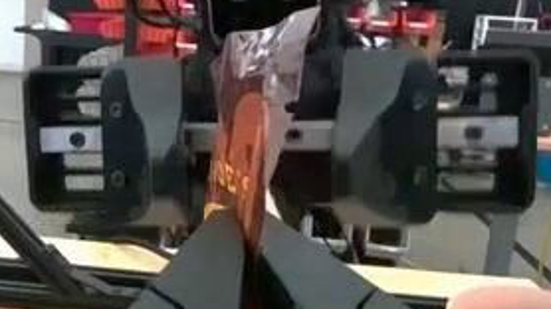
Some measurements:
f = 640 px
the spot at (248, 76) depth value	11.3 centimeters
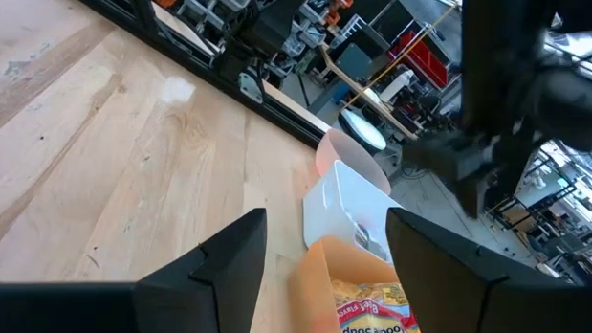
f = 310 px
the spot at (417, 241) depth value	8.3 centimeters
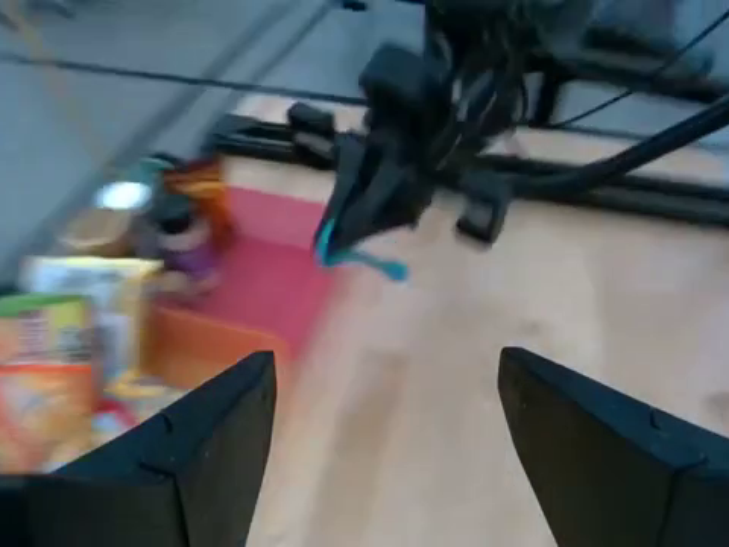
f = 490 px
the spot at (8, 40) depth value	313.6 centimeters
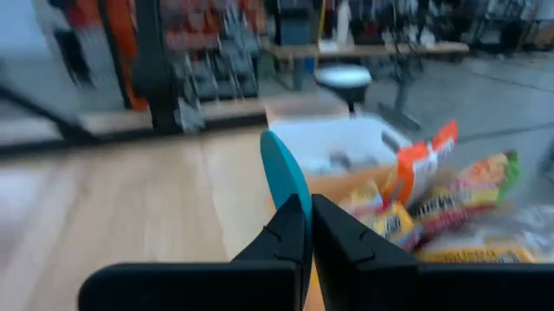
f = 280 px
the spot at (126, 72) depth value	223.6 centimeters
